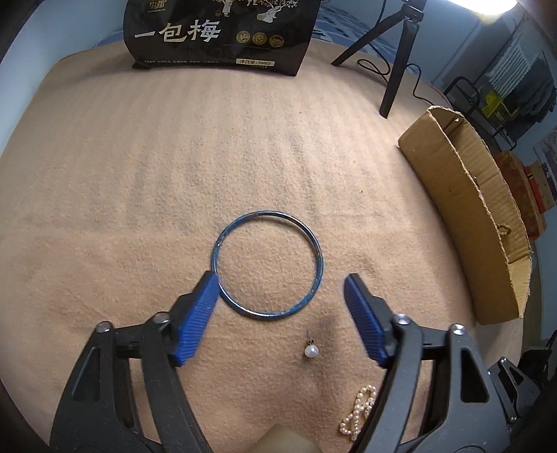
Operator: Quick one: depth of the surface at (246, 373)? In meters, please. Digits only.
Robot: 0.102
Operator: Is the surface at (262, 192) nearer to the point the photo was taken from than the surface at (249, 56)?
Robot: yes
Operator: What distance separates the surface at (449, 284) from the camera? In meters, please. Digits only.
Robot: 0.157
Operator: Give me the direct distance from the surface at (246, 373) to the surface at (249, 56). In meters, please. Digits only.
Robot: 0.299
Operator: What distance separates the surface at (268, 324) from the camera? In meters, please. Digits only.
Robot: 0.117
